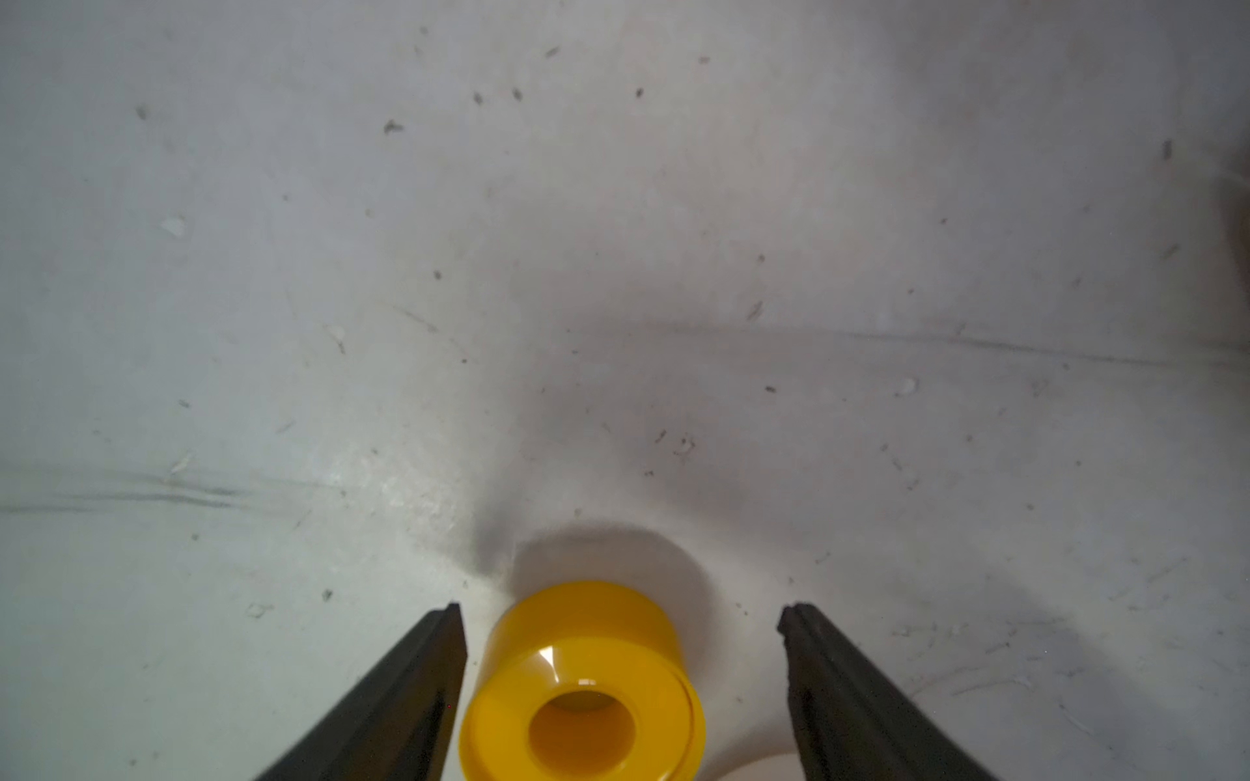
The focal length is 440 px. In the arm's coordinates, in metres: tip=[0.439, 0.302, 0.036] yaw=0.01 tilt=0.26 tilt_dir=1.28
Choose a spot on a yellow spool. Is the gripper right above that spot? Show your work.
Yellow spool: at (596, 649)
Where the gripper would land: (618, 617)
Gap right in the image: about -0.005 m
Gap up in the image: about -0.004 m
Image right, in the arm's axes = (cos(yaw), sin(yaw)) = (cos(0.01), sin(0.01)) = (1.000, 0.010)
Image up, in the arm's axes = (-sin(yaw), cos(yaw)) = (-0.010, 1.000)
Move = gap right * image right + gap up * image up = -0.005 * (1.000, 0.010) + (-0.004) * (-0.010, 1.000) = (-0.005, -0.004) m
Target = tip + move = (0.439, 0.302) + (-0.005, -0.004) = (0.434, 0.298) m
Length of the move = sqrt((-0.005)^2 + (-0.004)^2) = 0.006 m
Lined up (within 0.02 m)? 0.006 < 0.02, so yes
